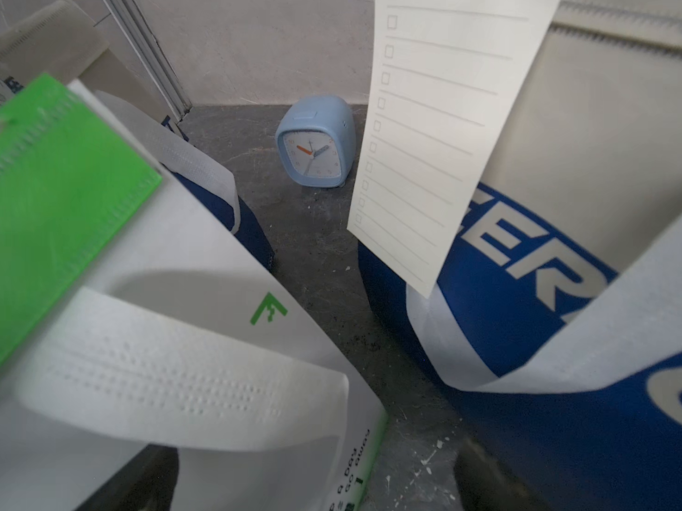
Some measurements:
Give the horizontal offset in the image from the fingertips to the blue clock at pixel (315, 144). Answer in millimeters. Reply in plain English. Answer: Relative to the jaws, the side-to-side position of the blue clock at pixel (315, 144) is 10 mm to the left.
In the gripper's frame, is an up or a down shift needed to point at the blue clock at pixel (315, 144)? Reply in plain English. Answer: For pointing at the blue clock at pixel (315, 144), the required vertical shift in the tool frame is up.
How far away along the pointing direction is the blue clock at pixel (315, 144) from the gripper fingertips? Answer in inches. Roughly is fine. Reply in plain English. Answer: Ignoring sideways offset, the blue clock at pixel (315, 144) is ahead of the fingertips along the gripper's axis by 13 in.
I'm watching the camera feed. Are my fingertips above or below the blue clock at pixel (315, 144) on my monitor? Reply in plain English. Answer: In the picture, the fingertips are below the blue clock at pixel (315, 144).
